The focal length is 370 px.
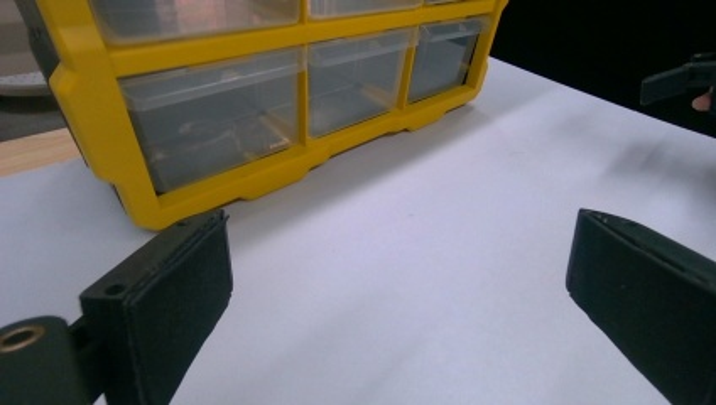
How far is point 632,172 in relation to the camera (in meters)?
0.368

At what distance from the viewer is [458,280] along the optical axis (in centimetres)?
24.0

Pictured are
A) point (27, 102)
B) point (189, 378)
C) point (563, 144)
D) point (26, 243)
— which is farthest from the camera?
point (27, 102)

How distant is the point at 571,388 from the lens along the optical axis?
19.2cm

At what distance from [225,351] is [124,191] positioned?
10.8 cm

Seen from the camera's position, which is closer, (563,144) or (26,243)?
(26,243)

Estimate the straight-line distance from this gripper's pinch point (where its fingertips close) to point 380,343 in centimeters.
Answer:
11.3

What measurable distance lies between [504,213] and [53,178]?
1.168ft

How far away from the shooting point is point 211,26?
0.658 feet

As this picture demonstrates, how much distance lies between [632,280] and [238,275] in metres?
0.202

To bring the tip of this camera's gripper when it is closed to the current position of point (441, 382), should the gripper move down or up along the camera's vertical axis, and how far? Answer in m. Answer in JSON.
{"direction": "down", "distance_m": 0.087}

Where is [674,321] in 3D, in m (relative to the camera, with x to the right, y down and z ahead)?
(0.057, 0.021, 0.065)

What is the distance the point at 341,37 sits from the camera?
26.4 centimetres

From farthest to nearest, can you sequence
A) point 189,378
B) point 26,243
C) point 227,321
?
point 26,243 > point 227,321 > point 189,378

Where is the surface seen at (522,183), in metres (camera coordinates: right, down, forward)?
(0.152, -0.017, 0.335)

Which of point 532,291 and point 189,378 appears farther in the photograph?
point 532,291

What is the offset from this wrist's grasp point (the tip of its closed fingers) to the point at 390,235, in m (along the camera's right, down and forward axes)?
(0.014, 0.018, 0.153)

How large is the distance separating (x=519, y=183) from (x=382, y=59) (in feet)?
0.546

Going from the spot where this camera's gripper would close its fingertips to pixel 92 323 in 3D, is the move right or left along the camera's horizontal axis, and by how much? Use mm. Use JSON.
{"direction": "left", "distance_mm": 53}

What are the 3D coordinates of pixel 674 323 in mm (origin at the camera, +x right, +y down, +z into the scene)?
(57, 22, 65)

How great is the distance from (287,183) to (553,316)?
209 mm

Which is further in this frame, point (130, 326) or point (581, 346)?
point (581, 346)

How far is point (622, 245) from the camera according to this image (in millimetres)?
75

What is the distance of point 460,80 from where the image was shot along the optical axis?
0.430 meters

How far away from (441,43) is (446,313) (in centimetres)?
27.0

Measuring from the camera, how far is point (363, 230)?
0.267 metres

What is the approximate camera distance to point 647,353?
7.1cm
